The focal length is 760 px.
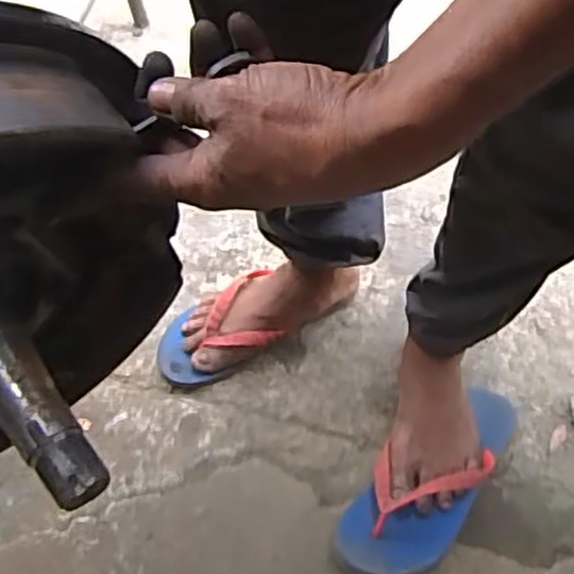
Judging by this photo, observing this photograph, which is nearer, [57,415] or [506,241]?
[57,415]

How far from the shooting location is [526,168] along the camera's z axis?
52.4 cm

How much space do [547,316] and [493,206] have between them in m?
0.393

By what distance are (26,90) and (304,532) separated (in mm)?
604

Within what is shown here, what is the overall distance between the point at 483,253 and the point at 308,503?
13.20 inches

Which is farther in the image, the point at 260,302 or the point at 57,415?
the point at 260,302

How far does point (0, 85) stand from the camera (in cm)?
32.0

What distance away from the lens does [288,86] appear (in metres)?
0.310

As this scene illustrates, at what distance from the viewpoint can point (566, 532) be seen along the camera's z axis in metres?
0.790

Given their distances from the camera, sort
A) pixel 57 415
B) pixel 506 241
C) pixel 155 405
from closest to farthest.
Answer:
pixel 57 415 < pixel 506 241 < pixel 155 405

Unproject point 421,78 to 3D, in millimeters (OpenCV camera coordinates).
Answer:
(53, -82, 290)

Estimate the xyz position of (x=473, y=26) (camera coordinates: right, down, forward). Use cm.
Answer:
(7.1, -9.9, 28.0)

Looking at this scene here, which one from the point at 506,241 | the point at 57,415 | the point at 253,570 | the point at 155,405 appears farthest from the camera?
the point at 155,405

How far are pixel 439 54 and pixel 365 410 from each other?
2.125 ft

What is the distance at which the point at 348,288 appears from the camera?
3.115ft

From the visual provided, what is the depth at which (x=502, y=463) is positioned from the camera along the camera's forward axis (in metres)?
0.840

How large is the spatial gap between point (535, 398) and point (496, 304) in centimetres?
21.3

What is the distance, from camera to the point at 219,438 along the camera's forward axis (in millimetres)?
873

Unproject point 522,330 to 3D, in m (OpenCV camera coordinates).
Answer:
(0.298, 0.054, 0.937)

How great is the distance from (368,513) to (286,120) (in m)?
0.578

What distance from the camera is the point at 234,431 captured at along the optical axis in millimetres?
877

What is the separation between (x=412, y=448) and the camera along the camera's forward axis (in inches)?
31.69

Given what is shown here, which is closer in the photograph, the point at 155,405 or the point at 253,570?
the point at 253,570
